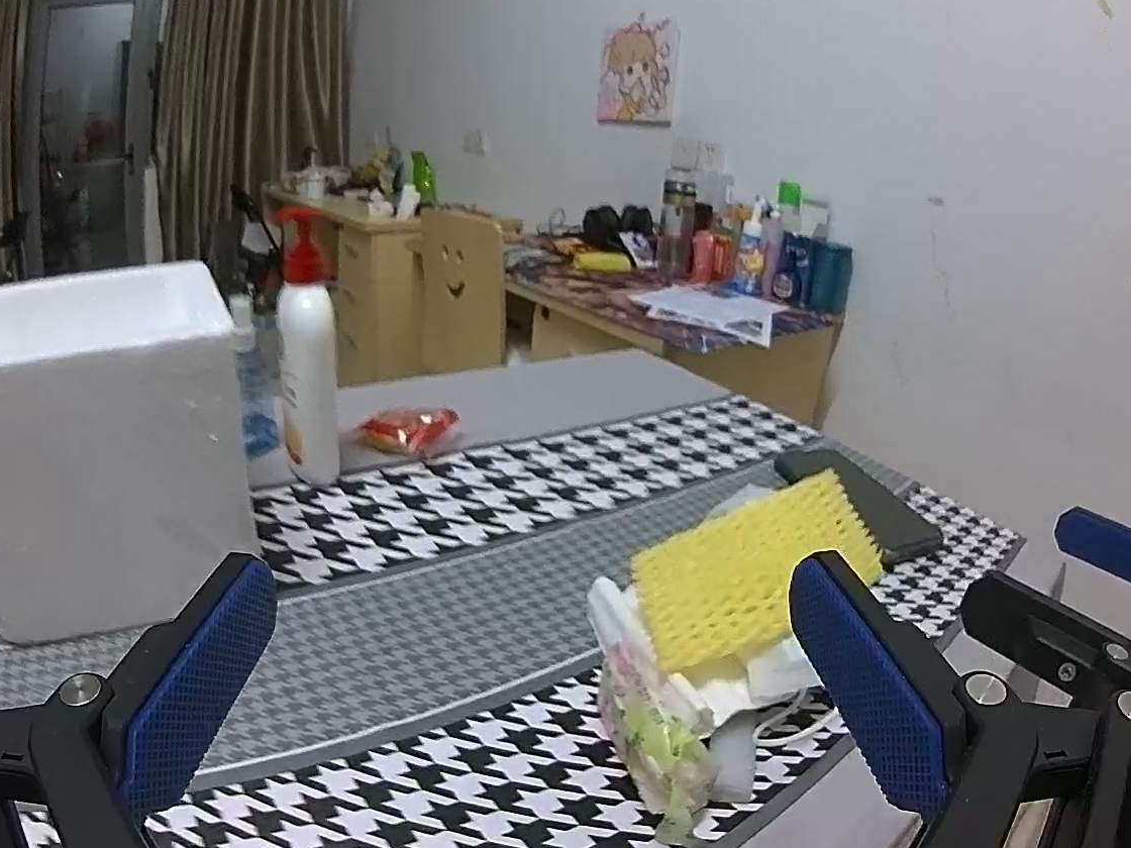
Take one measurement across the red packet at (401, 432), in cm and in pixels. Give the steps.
Real span ~ 8.3 cm
Edge pixels: (354, 432), (452, 432)
Span in pixels = 452 - 354 = 98 px
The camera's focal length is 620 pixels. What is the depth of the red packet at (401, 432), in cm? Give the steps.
Distance = focal length * real span / span in pixels = 620 * 8.3 / 98 = 52.5 cm
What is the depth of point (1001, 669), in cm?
27.4
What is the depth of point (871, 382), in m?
1.179
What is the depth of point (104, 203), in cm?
304.8
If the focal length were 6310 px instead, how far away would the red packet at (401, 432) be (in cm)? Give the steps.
Distance = focal length * real span / span in pixels = 6310 * 8.3 / 98 = 534.4 cm
